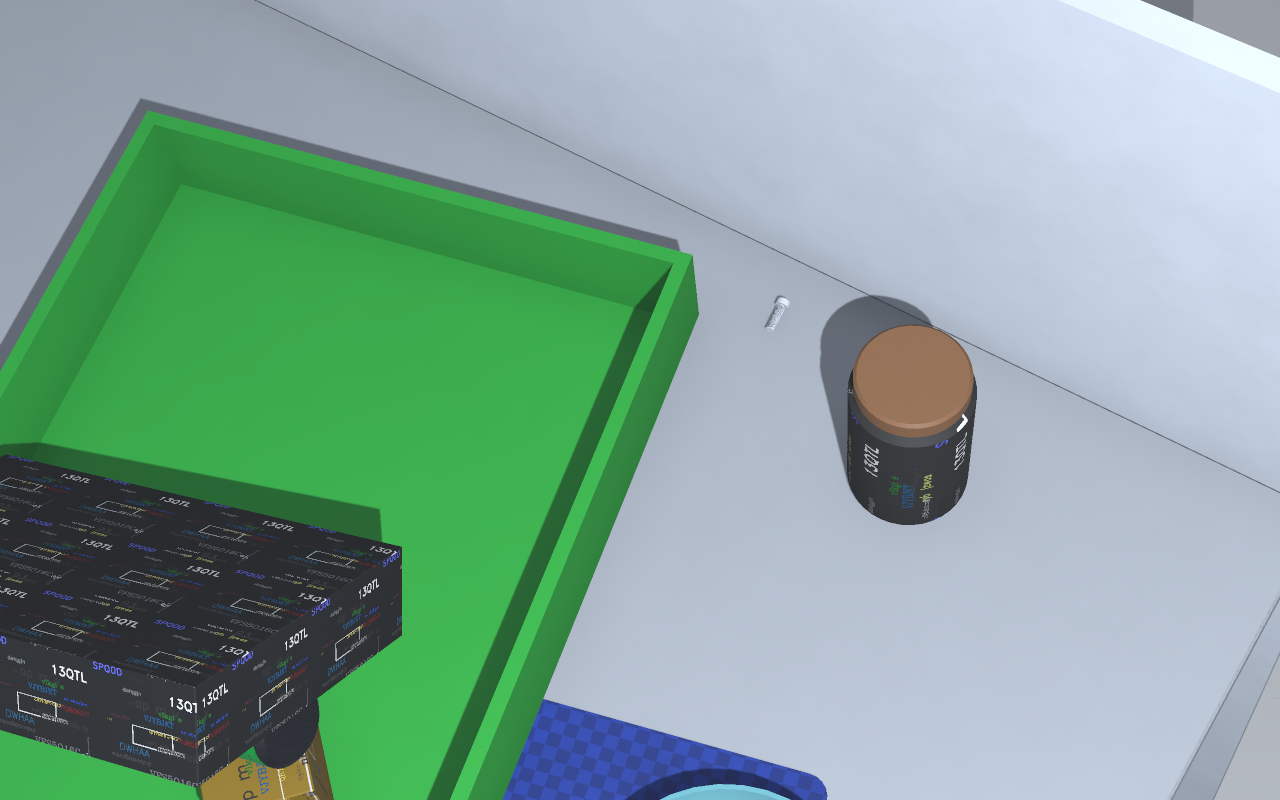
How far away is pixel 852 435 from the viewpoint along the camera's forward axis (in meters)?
1.347

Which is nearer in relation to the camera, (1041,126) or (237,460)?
(1041,126)

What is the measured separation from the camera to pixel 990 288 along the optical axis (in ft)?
4.593

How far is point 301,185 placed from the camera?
1516mm

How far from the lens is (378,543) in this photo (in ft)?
4.192

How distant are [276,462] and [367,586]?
243 millimetres

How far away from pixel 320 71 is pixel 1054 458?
610 mm

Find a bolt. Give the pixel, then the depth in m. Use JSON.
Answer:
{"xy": [778, 312], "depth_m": 1.483}

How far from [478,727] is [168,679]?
292 millimetres

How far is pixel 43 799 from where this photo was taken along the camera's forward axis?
1359mm

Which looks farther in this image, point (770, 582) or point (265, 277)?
point (265, 277)

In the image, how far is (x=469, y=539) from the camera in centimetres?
142.2

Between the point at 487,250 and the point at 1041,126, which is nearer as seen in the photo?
the point at 1041,126

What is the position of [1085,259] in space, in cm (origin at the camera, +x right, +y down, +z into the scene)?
(26.6, -8.4, 131.3)

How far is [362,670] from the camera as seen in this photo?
54.48 inches

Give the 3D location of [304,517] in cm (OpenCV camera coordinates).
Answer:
(-21.9, 7.7, 144.0)

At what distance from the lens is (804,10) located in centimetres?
127.0

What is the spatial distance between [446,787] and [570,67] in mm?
484
